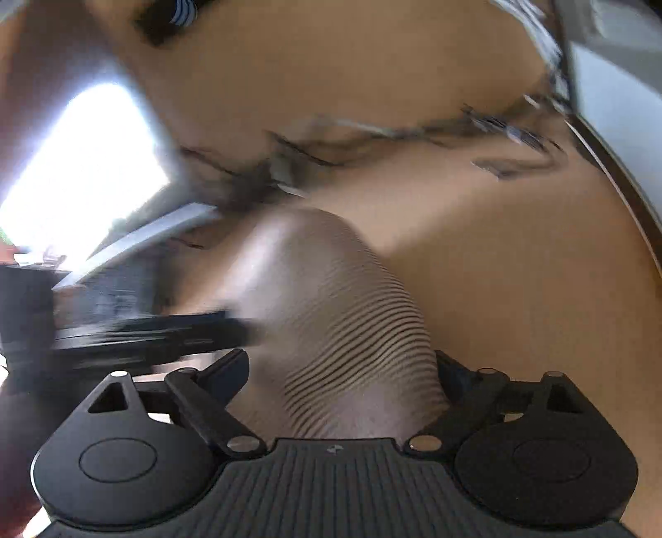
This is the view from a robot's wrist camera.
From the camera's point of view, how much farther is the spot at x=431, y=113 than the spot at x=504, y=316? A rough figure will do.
17 centimeters more distance.
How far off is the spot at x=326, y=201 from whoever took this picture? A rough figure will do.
The depth is 30 centimeters.
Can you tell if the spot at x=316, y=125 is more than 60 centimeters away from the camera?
no
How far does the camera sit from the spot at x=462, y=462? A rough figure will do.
Its depth is about 5 centimeters.
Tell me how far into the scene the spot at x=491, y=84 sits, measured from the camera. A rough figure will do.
Its depth is about 27 centimeters.
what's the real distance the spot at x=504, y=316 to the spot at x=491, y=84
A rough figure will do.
Estimated: 29 centimeters.
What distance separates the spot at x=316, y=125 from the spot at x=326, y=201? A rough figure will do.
Just about 14 centimeters.
